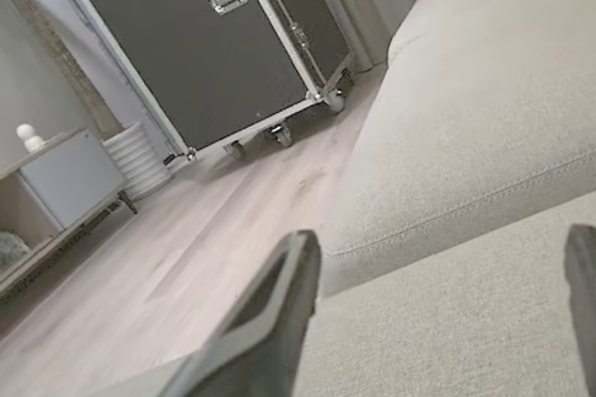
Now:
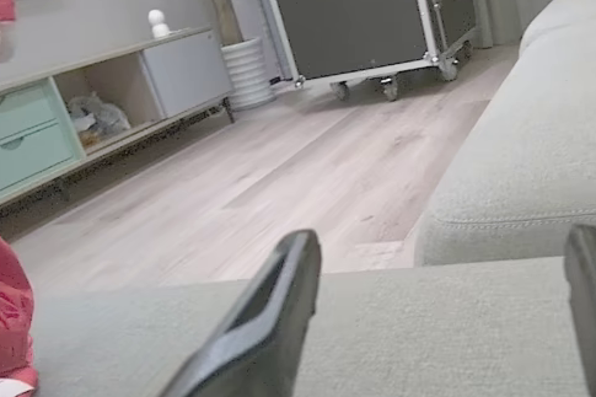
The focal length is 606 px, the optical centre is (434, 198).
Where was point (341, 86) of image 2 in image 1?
[234, 146]
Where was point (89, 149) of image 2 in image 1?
out of view
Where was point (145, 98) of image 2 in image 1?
[36, 216]
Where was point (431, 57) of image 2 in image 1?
[314, 94]
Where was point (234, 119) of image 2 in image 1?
[136, 210]
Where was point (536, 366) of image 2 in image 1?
[393, 363]
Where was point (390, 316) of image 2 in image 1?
hidden
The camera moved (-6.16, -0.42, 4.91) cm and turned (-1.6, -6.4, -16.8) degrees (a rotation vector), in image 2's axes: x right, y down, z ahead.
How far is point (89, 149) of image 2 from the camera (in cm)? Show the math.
In image 1: out of view, so can't triangulate
Depth by eye ~ 236.5 cm
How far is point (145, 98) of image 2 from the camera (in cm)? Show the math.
In image 1: (36, 216)
Lens distortion: small
Without the rotation = (36, 216) rotated by (1.6, 6.4, 16.8) degrees = (138, 99)
Disparity in x = 138 - 145 = -7 px, too small to triangulate
Depth by eye ~ 263.5 cm
